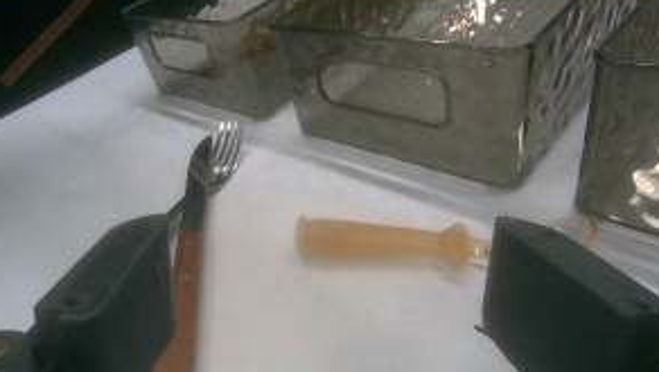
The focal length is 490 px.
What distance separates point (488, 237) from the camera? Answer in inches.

I'd estimate 9.3 in.

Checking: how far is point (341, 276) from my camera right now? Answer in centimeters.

The depth is 23.3 cm.

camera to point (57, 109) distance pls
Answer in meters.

The camera is 0.469 m from point (57, 109).

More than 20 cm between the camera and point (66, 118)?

yes

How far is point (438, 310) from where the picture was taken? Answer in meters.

It's about 0.209 m away.

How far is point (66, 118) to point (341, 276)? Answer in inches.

The distance is about 13.7 in.

